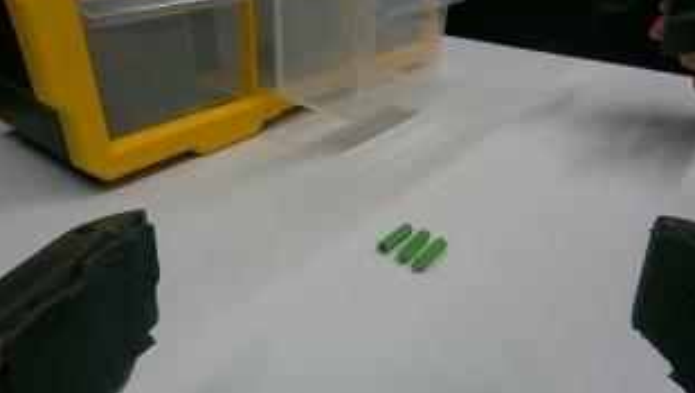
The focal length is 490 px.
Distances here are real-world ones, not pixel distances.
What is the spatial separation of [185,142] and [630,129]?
1.147ft

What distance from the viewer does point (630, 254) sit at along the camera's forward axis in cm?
25.3

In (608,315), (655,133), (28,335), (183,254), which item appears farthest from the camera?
(655,133)

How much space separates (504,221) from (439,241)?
5.0 cm

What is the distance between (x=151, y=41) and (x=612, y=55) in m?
0.575

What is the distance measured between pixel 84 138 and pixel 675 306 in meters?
0.278

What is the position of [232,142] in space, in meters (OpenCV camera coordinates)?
(-0.083, -0.039, 0.355)

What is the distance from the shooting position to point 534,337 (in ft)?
0.659

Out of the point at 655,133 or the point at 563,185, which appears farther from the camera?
the point at 655,133

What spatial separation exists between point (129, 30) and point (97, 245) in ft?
0.791

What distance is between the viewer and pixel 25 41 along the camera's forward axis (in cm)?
23.8

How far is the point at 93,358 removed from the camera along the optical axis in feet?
0.230

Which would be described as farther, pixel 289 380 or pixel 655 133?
pixel 655 133

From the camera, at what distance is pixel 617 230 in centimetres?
27.2

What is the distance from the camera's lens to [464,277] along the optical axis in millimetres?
234

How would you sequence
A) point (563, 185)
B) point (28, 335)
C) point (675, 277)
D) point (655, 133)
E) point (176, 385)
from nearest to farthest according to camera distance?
point (28, 335), point (675, 277), point (176, 385), point (563, 185), point (655, 133)

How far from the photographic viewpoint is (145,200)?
282 millimetres

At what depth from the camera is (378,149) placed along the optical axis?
35.4cm

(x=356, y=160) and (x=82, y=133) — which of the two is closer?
(x=82, y=133)

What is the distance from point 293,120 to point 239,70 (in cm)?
6.1

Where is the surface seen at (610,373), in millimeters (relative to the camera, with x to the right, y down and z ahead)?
(102, 69, 185)

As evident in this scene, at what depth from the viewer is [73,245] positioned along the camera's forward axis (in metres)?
0.075

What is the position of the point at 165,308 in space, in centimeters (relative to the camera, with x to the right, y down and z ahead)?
(-7.8, 4.8, 20.8)
